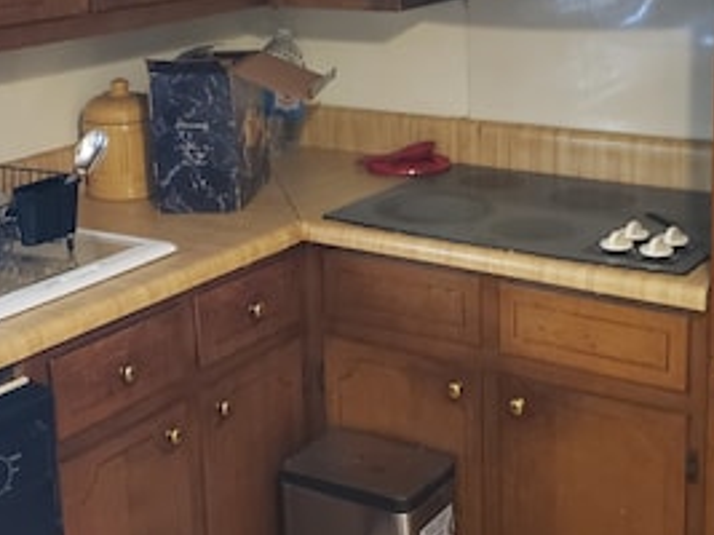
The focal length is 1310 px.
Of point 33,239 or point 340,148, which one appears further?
point 340,148

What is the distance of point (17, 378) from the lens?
2065 mm

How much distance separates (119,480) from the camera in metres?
2.28

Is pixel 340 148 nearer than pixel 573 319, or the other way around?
pixel 573 319

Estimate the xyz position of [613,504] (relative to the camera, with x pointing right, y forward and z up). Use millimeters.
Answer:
(463, 2388, -423)

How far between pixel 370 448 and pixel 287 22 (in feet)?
3.74

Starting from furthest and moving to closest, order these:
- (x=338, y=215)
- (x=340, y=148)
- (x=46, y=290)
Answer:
(x=340, y=148) → (x=338, y=215) → (x=46, y=290)

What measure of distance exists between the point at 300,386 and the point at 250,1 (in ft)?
2.70

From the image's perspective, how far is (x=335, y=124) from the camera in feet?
10.3

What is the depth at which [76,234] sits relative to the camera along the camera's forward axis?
2516mm

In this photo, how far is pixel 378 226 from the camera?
251 cm

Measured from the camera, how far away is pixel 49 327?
207 centimetres

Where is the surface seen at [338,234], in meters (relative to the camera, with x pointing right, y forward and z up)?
(-0.04, 2.52, 0.07)

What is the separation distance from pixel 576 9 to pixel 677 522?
1.07 meters

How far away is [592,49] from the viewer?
2715 mm

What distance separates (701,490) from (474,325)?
0.49 m

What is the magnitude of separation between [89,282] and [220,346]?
31cm

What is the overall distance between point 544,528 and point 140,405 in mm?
792

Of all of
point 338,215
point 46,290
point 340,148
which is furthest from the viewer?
point 340,148

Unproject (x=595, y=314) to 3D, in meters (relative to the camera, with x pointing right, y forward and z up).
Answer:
(0.42, 2.28, -0.08)

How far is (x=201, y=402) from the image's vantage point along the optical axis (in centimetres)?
242

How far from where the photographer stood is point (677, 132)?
2.65 meters

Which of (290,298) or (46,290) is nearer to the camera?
(46,290)
